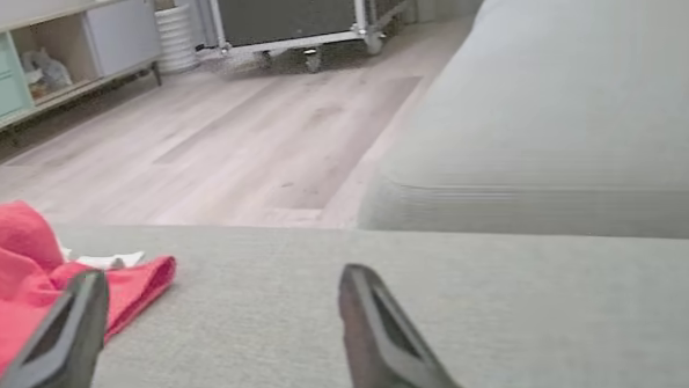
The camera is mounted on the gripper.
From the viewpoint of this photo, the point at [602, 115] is 630 millimetres away.
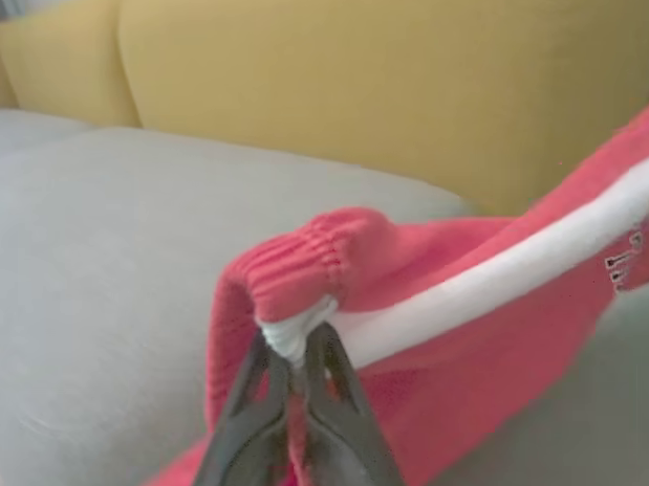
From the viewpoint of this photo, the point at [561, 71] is 592 millimetres away.
